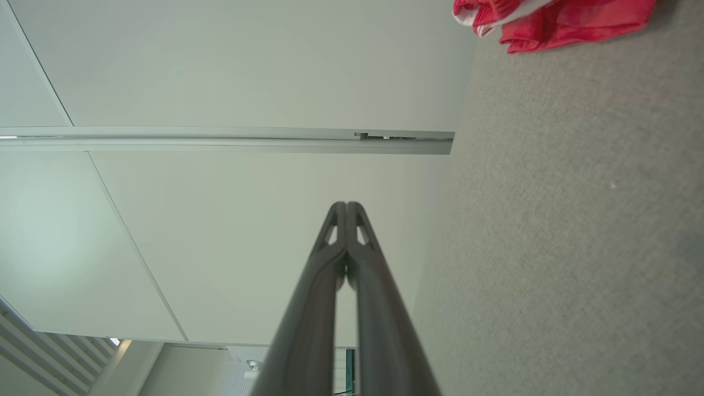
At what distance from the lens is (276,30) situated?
56.6 centimetres

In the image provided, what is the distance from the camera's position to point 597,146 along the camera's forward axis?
146mm

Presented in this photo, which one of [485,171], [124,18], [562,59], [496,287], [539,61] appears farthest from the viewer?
[124,18]

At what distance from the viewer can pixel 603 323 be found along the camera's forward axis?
14.2 centimetres

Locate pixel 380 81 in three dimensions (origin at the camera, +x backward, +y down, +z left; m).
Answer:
(-0.619, -0.257, -0.071)

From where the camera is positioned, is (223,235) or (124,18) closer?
(124,18)

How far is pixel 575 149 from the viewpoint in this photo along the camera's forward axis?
0.531 ft

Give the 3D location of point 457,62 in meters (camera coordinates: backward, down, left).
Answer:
(-0.593, -0.289, -0.237)

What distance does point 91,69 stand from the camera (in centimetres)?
61.1

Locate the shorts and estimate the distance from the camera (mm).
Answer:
(555,19), 168 mm

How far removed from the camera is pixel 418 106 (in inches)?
25.55

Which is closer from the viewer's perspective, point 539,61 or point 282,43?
point 539,61

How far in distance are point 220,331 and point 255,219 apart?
2.439ft

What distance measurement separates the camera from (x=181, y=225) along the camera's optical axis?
2.869 feet

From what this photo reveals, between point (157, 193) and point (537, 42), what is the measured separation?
951mm

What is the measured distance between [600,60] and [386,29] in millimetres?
498

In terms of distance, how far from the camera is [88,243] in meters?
0.92

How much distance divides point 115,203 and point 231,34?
66.3 centimetres
